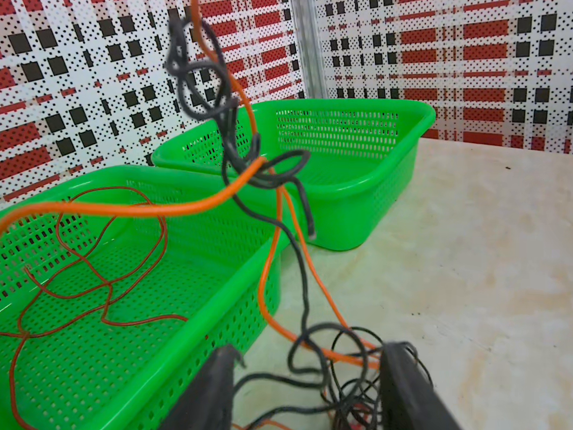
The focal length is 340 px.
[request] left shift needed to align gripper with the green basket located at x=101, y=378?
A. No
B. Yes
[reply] B
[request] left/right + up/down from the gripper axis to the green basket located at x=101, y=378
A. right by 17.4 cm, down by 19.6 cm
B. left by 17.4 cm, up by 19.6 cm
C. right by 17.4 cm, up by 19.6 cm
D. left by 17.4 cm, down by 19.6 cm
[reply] D
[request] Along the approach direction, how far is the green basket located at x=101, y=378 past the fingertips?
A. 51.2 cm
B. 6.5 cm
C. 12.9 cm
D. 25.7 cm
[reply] C
